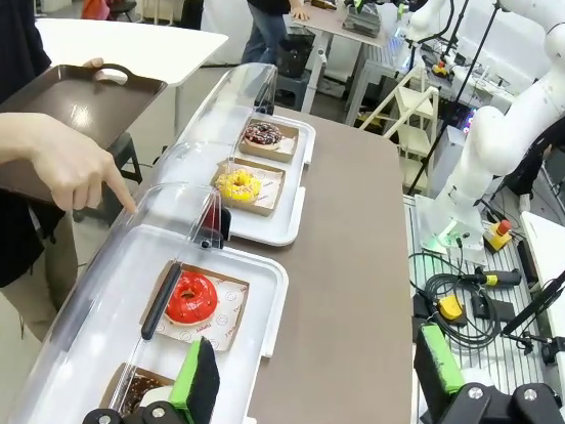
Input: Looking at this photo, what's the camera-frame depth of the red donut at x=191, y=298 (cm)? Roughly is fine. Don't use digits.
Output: Fifty-seven centimetres.
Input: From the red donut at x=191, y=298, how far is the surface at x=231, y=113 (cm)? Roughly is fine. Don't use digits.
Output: Thirty-six centimetres.
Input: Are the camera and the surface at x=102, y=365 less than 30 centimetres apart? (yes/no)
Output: No.
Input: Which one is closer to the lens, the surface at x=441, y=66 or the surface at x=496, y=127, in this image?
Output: The surface at x=496, y=127.
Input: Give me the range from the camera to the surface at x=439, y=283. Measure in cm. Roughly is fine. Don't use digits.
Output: Ninety-one centimetres.
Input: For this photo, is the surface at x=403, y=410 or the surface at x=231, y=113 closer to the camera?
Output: The surface at x=403, y=410.
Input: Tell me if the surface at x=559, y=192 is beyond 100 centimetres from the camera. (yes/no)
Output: Yes.
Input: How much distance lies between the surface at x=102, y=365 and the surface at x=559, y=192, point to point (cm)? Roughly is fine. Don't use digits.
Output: Three hundred eighty centimetres.
